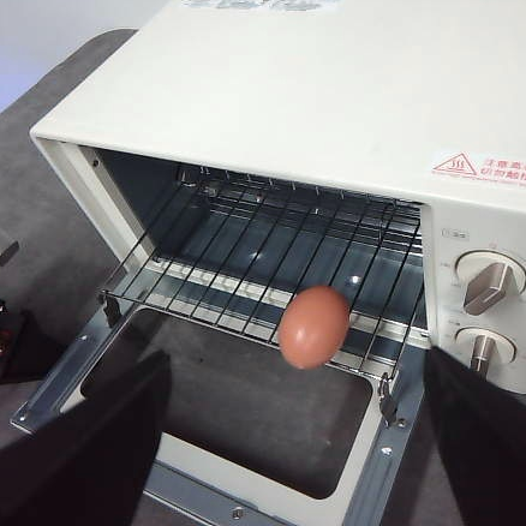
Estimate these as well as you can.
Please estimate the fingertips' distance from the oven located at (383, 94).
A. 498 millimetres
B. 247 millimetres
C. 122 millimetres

B

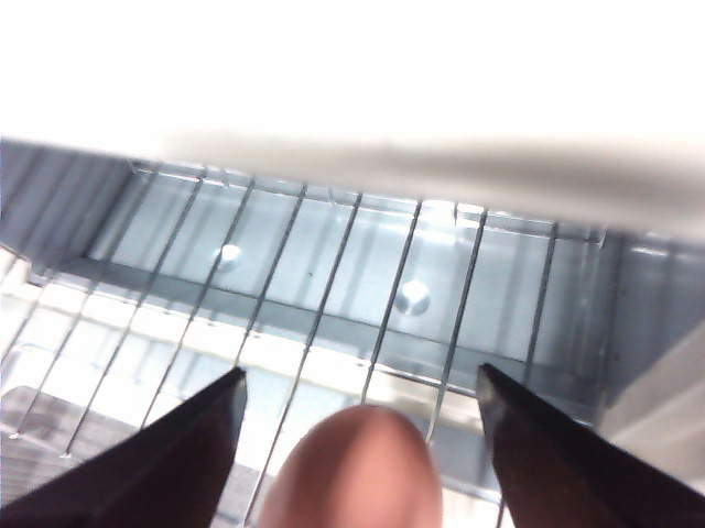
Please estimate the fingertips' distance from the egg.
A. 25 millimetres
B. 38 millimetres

A

